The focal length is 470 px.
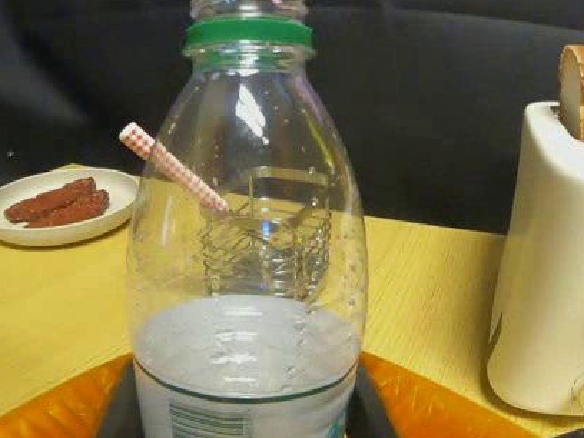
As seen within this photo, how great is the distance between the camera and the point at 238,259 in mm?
97

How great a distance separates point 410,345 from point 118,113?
2.075 feet

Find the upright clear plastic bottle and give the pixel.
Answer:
[245, 279]

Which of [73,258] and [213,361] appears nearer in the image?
[213,361]

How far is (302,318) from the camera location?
0.101 m

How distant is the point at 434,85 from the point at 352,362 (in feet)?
1.478

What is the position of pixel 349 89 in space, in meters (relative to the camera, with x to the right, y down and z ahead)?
(0.070, -0.172, 0.526)

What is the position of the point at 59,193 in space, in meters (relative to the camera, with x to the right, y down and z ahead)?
(-0.300, -0.032, 0.556)

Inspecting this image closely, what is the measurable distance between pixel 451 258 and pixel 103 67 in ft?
2.054

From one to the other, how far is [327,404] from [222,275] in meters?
0.046

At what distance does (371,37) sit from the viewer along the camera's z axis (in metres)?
0.490

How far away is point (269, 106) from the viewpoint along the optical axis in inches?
3.85

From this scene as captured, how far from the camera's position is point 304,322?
0.330 feet

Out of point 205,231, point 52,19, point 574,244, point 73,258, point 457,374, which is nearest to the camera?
point 205,231

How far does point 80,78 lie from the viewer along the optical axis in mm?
723

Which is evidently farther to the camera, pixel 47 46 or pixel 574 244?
pixel 47 46

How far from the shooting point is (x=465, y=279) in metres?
0.357

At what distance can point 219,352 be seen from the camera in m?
0.097
